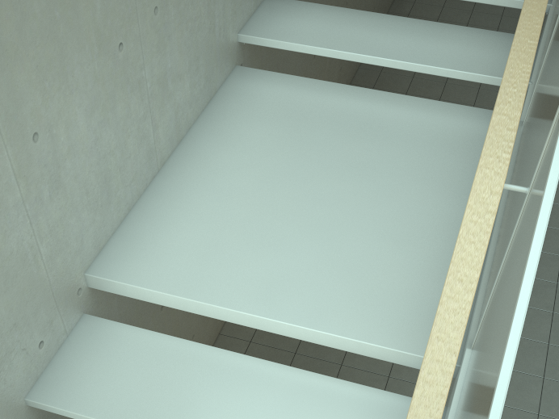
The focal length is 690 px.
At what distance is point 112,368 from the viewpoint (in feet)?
8.57

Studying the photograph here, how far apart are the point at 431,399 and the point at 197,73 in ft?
8.01

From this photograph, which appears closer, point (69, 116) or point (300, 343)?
point (69, 116)

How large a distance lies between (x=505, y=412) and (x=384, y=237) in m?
1.91

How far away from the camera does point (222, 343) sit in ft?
15.3

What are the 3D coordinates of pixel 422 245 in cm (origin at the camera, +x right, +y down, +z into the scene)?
(59, 15, 300)

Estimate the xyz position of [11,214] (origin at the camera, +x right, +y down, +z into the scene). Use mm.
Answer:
(-861, 14, 2320)

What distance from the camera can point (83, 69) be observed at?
266cm

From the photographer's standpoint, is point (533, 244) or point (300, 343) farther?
point (300, 343)

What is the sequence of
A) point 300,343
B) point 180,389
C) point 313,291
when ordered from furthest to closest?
point 300,343 → point 313,291 → point 180,389

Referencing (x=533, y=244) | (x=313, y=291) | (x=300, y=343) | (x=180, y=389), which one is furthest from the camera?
(x=300, y=343)

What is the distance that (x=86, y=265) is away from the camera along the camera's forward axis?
283 cm

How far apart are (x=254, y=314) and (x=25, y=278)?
2.73ft

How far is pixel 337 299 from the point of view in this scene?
2.73 meters

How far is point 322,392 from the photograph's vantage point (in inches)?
99.7

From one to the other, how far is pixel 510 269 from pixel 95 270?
5.39ft

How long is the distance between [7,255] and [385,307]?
1.37 metres

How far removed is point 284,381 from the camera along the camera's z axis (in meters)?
2.57

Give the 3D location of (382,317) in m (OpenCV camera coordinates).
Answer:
(0.39, 0.39, 2.65)

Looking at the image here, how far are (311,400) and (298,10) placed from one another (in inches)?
99.3

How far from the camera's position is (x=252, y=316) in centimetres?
265

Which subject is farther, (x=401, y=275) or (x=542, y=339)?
(x=542, y=339)

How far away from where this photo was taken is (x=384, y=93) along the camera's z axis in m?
3.98
